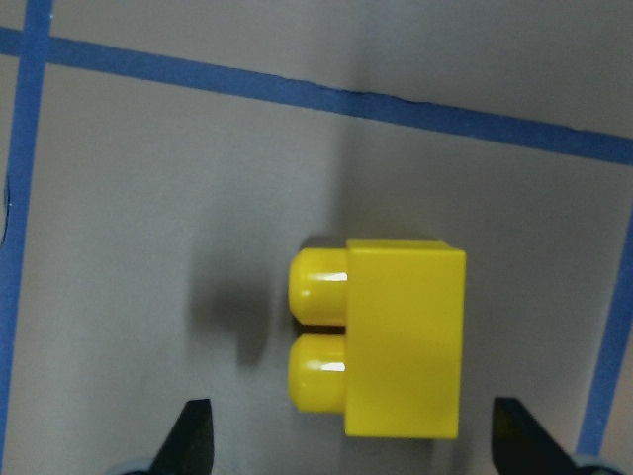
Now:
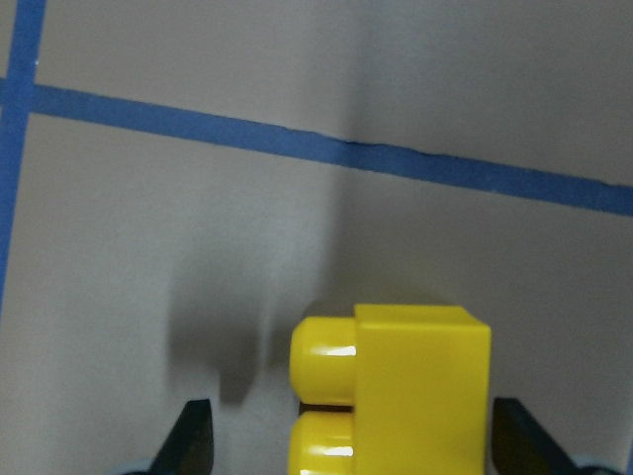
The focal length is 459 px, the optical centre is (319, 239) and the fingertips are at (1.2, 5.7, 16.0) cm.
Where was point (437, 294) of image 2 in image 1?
[422, 231]
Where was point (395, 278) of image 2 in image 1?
[384, 216]
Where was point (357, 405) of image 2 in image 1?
[348, 323]
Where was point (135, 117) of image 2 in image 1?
[143, 67]
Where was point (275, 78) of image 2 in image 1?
[272, 31]
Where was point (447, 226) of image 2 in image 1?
[430, 168]
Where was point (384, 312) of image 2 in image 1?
[372, 243]
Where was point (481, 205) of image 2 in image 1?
[460, 149]
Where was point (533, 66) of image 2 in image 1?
[506, 19]
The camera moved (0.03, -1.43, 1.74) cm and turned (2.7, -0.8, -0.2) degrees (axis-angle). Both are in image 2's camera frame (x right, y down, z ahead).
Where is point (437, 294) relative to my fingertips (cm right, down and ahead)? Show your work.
Same point in image 1: (422, 231)
Lens distortion: small
Corrected for the turn = (422, 231) rotated by (-2.7, 0.8, 0.2) degrees = (429, 253)
Parallax in y = 253 - 294 = -41 px
Pixels from centre = 253 - 239 = 14 px
Depth = (focal length * move down - pixels from centre * move ahead) / parallax = (459 * (-1.43) - 14 * 1.74) / (-41) = (-656.37 - 24.36) / (-41) = -680.73 / (-41) = 16.6 cm
Right of the camera = (x - centre x) * depth / focal length = (437 - 319) * 16.6 / 459 = 4.3 cm
Down from the camera = (y - centre y) * depth / focal length = (294 - 239) * 16.6 / 459 = 2.0 cm
Offset = (right, down, depth) - fingertips = (4.3, 2.0, 16.6) - (1.2, 5.7, 16.0) = (3.1, -3.7, 0.6) cm
If I closed now, would that point be between the fingertips? no
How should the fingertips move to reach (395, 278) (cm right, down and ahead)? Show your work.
Same point in image 1: (384, 216)
Lens distortion: small
Corrected for the turn = (384, 216) rotated by (-2.7, 0.8, 0.2) degrees = (391, 238)
Parallax in y = 238 - 278 = -40 px
Pixels from centre = 238 - 239 = -1 px
Depth = (focal length * move down - pixels from centre * move ahead) / parallax = (459 * (-1.43) - (-1) * 1.74) / (-40) = (-656.37 - (-1.74)) / (-40) = -654.63 / (-40) = 16.4 cm
Right of the camera = (x - centre x) * depth / focal length = (395 - 319) * 16.4 / 459 = 2.7 cm
Down from the camera = (y - centre y) * depth / focal length = (278 - 239) * 16.4 / 459 = 1.4 cm
Offset = (right, down, depth) - fingertips = (2.7, 1.4, 16.4) - (1.2, 5.7, 16.0) = (1.5, -4.3, 0.4) cm
If I closed now, would that point be between the fingertips? no
